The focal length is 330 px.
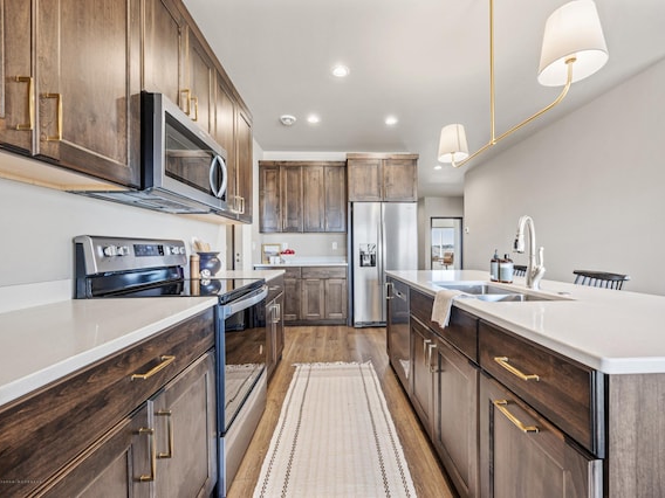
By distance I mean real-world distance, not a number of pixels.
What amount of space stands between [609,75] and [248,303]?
12.3 feet

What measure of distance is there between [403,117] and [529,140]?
220 cm

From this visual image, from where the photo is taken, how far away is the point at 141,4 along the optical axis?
1.41 m

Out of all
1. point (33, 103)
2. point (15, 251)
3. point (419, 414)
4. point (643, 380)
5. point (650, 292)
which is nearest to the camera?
point (643, 380)

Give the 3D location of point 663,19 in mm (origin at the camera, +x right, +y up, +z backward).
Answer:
(2298, 1597, -2164)

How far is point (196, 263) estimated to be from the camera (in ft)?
7.21

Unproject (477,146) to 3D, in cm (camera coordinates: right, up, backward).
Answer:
(231, 163, -510)

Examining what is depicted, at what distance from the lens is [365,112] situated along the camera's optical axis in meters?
3.75

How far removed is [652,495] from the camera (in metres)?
0.63

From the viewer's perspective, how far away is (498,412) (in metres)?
1.01

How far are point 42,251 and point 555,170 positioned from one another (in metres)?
5.01

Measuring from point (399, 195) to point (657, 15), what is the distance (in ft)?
9.66

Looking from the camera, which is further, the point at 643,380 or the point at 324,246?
the point at 324,246

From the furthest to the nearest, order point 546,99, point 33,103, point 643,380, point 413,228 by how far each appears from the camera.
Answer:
1. point 413,228
2. point 546,99
3. point 33,103
4. point 643,380

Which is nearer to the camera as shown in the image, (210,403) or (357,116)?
(210,403)

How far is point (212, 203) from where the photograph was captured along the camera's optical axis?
6.50ft

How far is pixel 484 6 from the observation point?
208 centimetres

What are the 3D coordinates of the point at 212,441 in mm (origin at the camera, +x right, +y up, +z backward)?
(-487, -787, -1364)

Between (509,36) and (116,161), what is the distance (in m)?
2.71

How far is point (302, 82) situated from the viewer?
3103 millimetres

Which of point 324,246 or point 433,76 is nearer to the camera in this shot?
point 433,76

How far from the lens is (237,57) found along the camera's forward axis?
2738 millimetres

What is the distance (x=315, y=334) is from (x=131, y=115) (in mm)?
3364
